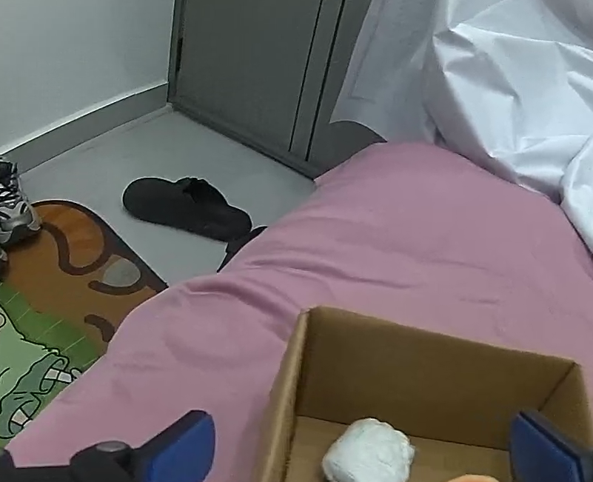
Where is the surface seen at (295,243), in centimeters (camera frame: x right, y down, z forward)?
(-0.1, 0.2, 44.6)

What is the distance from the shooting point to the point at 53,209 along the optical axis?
113.6 centimetres

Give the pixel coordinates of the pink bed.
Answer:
(409, 252)

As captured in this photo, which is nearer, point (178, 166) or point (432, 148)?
point (432, 148)

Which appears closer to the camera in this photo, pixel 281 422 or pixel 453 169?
pixel 281 422

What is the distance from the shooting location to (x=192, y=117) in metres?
1.536

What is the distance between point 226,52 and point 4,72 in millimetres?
571

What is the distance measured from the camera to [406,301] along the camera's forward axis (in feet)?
1.354

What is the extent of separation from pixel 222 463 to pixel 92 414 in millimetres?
85

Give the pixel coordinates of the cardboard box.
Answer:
[431, 377]

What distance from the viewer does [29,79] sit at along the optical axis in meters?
1.137

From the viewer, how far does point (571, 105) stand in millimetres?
633

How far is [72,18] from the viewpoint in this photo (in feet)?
3.775

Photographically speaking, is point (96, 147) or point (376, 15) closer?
point (376, 15)

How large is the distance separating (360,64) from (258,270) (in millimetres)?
458

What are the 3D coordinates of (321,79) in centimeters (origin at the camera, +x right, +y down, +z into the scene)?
(5.2, -37.5, 124.5)

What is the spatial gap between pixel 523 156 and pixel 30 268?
2.916ft

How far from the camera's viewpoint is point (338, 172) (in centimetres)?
56.5

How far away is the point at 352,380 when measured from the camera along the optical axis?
29.7 centimetres
